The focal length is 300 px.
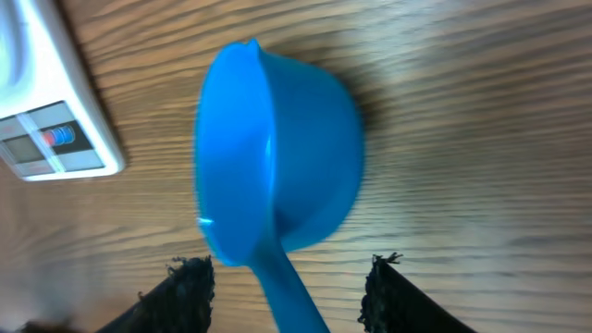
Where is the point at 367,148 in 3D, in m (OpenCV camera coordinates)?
(0.038, -0.009, 0.155)

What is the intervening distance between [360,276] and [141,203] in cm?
18.7

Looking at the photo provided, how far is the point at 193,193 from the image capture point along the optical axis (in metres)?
0.222

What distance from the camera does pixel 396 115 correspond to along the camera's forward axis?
14.3cm

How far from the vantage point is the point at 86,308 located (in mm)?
395

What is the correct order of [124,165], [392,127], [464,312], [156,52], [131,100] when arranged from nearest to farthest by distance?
1. [392,127]
2. [464,312]
3. [156,52]
4. [131,100]
5. [124,165]

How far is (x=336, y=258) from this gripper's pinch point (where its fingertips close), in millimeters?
102

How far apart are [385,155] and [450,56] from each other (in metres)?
0.053

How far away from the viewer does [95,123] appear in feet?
0.706

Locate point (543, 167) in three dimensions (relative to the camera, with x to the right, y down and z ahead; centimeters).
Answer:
(10.6, 0.1, 12.6)

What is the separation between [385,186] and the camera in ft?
0.520

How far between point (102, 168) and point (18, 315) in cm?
54.0

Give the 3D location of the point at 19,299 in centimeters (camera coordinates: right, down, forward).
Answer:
(-45.8, 22.4, 49.9)

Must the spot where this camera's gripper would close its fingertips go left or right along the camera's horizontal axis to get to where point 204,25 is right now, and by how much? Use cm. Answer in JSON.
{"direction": "left", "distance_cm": 4.9}

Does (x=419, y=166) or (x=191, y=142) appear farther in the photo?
(x=191, y=142)

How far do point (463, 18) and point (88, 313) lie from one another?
51.4cm

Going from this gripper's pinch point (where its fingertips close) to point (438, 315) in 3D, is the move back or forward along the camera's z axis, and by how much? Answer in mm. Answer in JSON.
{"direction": "back", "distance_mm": 34}

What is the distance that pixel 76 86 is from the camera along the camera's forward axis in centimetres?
20.5

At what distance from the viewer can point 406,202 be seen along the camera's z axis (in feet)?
0.515

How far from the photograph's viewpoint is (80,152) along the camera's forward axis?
0.764 feet

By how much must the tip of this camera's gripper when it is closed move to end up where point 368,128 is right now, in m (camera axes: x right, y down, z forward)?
(0.038, -0.053, 0.056)

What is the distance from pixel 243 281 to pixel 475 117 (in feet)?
0.641

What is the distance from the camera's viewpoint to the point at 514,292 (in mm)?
151

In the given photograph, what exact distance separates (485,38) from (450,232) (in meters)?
0.092

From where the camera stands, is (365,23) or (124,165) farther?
(124,165)

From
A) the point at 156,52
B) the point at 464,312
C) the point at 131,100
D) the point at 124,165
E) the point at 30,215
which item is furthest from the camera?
the point at 30,215

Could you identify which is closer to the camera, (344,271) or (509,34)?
(509,34)
